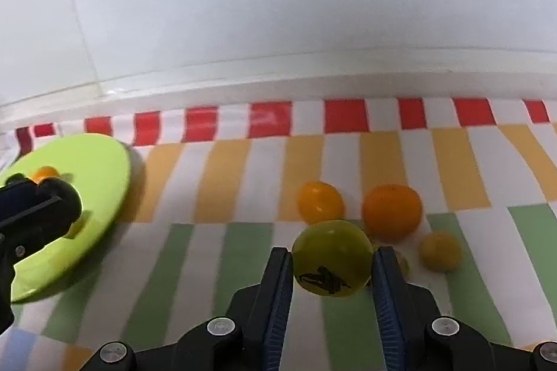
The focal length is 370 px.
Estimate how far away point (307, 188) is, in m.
0.253
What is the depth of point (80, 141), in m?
0.331
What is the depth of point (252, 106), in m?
0.362
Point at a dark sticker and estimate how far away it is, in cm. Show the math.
Location: (333, 282)
Opposite edges: (307, 272), (345, 287)
Span in pixels = sqrt((345 - 307)^2 + (287 - 272)^2) = 41 px
True span ≈ 1.4 cm
Distance from the camera = focal length * true span / span in pixels = 370 * 1.4 / 41 = 12.6 cm
